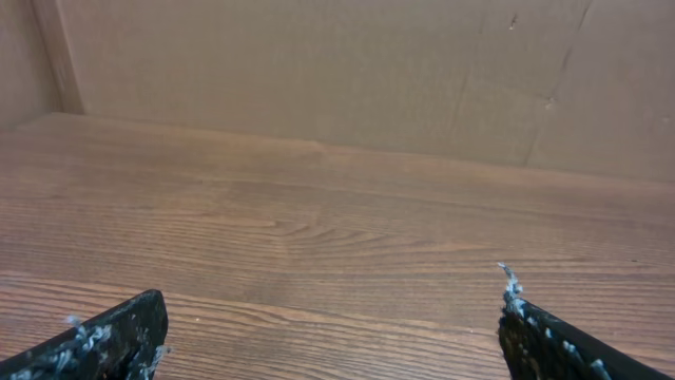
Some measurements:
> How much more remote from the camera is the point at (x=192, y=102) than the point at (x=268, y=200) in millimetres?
165
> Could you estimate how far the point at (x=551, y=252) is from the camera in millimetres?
399
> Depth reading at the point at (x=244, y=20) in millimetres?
537
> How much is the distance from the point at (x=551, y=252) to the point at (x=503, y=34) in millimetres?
335
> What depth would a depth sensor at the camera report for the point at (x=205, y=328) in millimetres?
275
